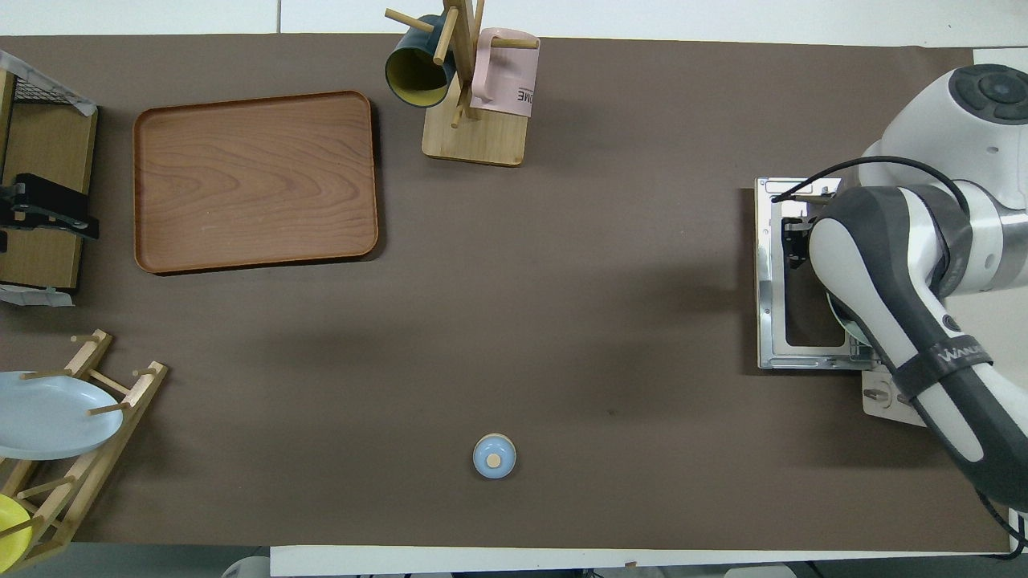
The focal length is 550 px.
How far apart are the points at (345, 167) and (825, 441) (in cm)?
85.0
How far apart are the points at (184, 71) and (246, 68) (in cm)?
9.9
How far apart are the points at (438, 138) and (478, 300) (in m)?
0.26
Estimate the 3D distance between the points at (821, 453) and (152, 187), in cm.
111.1
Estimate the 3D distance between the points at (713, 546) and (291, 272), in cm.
76.1
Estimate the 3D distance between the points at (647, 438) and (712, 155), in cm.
45.7
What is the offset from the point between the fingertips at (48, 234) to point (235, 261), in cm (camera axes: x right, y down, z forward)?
2.7, 1.0, 30.8
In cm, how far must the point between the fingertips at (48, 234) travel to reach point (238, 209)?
32.2
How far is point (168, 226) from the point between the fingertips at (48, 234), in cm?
32.7
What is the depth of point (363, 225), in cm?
85.1
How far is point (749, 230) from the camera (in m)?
0.85
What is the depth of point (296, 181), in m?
0.85
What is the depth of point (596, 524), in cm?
81.9
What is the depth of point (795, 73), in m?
0.89
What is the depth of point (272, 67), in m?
0.88
